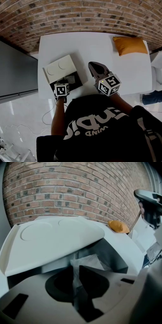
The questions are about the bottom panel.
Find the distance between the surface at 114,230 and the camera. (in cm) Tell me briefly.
The range from the camera to the surface at 114,230 is 46.6 cm.

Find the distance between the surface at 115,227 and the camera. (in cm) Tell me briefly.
The range from the camera to the surface at 115,227 is 43.5 cm.

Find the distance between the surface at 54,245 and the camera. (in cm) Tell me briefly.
The range from the camera to the surface at 54,245 is 7.5 cm.

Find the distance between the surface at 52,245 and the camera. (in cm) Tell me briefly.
The range from the camera to the surface at 52,245 is 7.3 cm.

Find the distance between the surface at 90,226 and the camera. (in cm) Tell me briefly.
The range from the camera to the surface at 90,226 is 15.0 cm.

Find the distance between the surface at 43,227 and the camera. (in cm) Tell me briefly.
The range from the camera to the surface at 43,227 is 9.7 cm.

